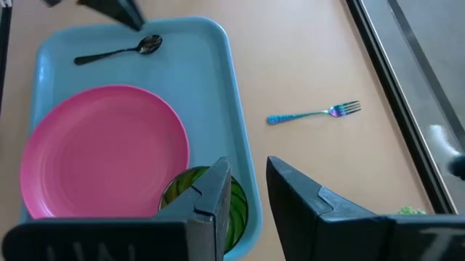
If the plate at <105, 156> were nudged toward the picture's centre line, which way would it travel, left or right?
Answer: right
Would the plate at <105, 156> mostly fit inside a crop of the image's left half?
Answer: yes
